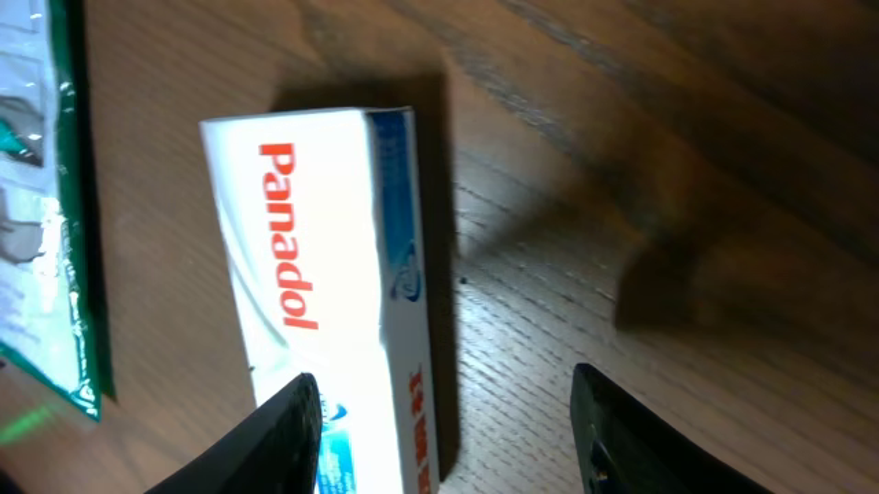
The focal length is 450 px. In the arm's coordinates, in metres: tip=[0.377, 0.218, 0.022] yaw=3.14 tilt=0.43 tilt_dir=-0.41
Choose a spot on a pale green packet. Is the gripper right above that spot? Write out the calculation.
Pale green packet: pixel (47, 327)
Going straight down, the gripper lands at: (481, 341)
Error right in the picture ≈ -0.197 m
Error up in the picture ≈ -0.028 m, ignoring height (the point only appears above the landing spot because of the viewpoint)
Picture right, in the arm's axes = (cos(yaw), sin(yaw)) = (cos(3.14), sin(3.14)) = (-1.000, 0.002)
Picture up, in the arm's axes = (-sin(yaw), cos(yaw)) = (-0.002, -1.000)
Move = error right × picture right + error up × picture up = -0.197 × (-1.000, 0.002) + (-0.028) × (-0.002, -1.000) = (0.197, 0.028) m
New position = tip + move = (0.377, 0.218) + (0.197, 0.028) = (0.574, 0.246) m
Length of the move = √(0.197² + 0.028²) = 0.199 m
Lined up (within 0.02 m)? 0.199 ≥ 0.02, so no
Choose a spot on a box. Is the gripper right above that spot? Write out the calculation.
Box: pixel (312, 169)
Going straight down, the gripper lands at: (481, 341)
Error right in the picture ≈ -0.034 m
Error up in the picture ≈ 0.049 m
Picture right, in the arm's axes = (cos(yaw), sin(yaw)) = (cos(3.14), sin(3.14)) = (-1.000, 0.002)
Picture up, in the arm's axes = (-sin(yaw), cos(yaw)) = (-0.002, -1.000)
Move = error right × picture right + error up × picture up = -0.034 × (-1.000, 0.002) + 0.049 × (-0.002, -1.000) = (0.034, -0.049) m
New position = tip + move = (0.377, 0.218) + (0.034, -0.049) = (0.411, 0.169) m
Length of the move = √(0.034² + (-0.049)²) = 0.060 m
Lined up (within 0.02 m)? 0.060 ≥ 0.02, so no
